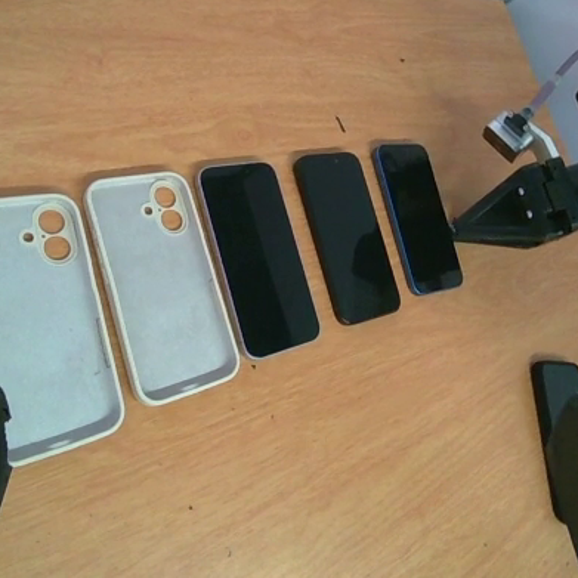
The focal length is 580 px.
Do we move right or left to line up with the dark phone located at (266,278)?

left

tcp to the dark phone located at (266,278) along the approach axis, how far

299 mm

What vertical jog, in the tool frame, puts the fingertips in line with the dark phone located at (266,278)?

down: 157 mm

